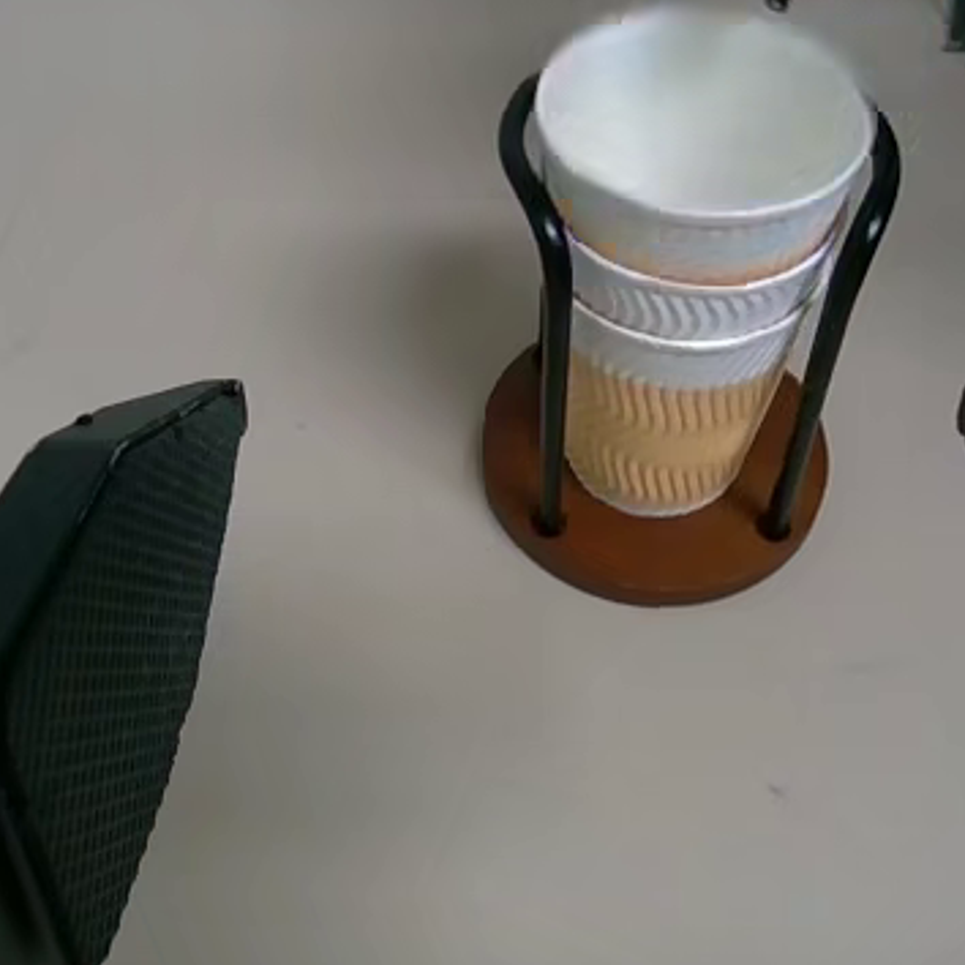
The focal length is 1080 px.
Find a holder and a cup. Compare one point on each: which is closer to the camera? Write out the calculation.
Holder: at (707, 554), depth ≈ 29.4 cm
Cup: at (707, 137), depth ≈ 22.8 cm
Depths: 22.8 < 29.4
Answer: cup
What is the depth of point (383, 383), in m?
0.342
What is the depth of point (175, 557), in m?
0.085
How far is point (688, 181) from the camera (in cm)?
22.1
